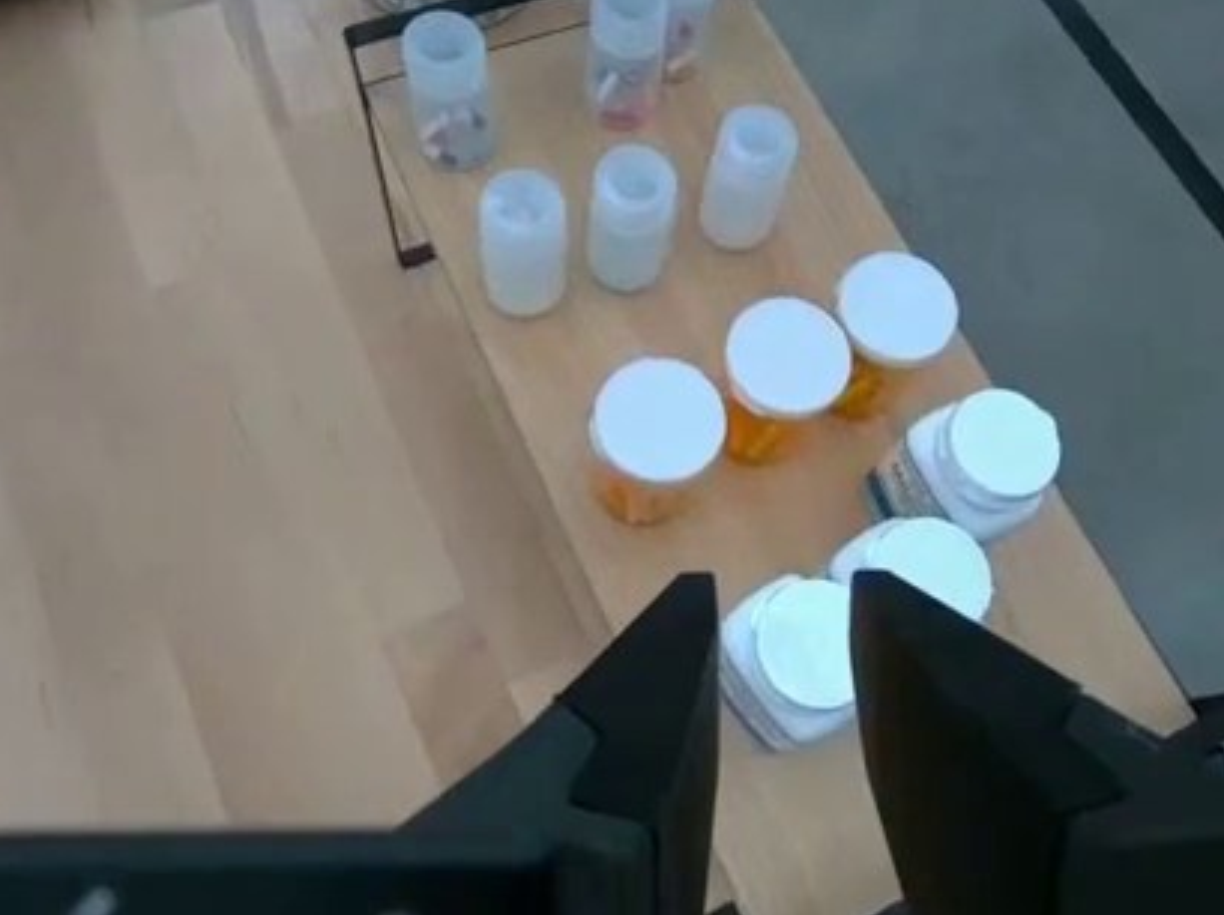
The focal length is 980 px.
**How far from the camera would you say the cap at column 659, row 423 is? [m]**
around 0.328 metres

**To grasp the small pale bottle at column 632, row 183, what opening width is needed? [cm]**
around 3.1 centimetres

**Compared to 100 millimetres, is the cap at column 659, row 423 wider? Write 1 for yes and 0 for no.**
0

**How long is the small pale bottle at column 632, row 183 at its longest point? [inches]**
around 2.4 inches

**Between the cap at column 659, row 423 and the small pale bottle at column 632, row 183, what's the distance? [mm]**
around 109 millimetres

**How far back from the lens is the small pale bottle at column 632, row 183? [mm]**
around 380 millimetres

